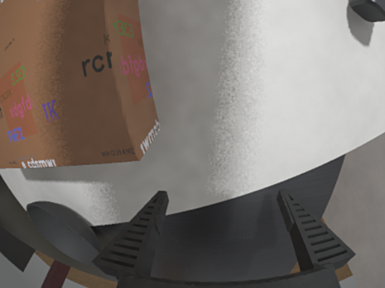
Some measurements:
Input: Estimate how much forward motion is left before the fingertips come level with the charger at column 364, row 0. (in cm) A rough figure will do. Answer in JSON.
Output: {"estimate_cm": 1}
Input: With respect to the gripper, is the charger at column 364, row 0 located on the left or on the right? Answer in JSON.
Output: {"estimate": "right"}
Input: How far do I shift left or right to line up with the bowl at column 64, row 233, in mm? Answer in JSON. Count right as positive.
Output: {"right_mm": -267}
